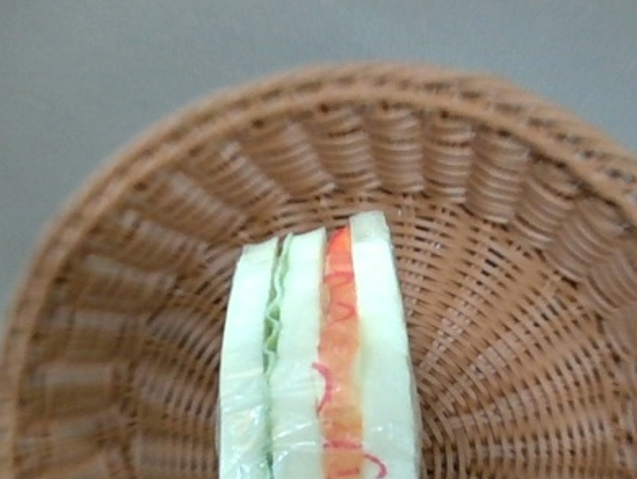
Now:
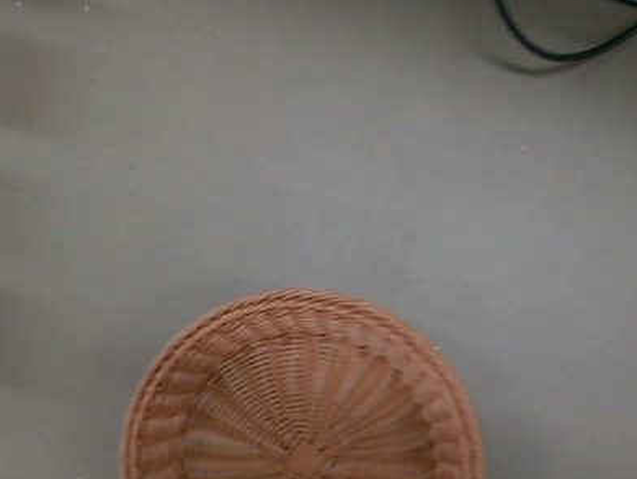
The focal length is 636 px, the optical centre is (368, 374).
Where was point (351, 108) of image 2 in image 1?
out of view
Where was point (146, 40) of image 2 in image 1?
out of view
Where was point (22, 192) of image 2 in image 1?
out of view
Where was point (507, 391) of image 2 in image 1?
out of view
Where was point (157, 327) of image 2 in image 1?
[184, 92]
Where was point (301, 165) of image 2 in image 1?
out of view
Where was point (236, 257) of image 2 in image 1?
[389, 11]
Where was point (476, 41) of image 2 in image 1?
out of view
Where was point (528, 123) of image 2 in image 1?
out of view
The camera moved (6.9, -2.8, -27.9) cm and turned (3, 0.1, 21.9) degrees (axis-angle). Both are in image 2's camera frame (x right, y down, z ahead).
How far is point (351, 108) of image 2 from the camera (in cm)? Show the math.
In image 1: out of view, so can't triangulate
Depth by eye ≈ 53.3 cm
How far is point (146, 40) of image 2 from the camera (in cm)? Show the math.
In image 1: out of view, so can't triangulate
Depth by eye ≈ 53.2 cm
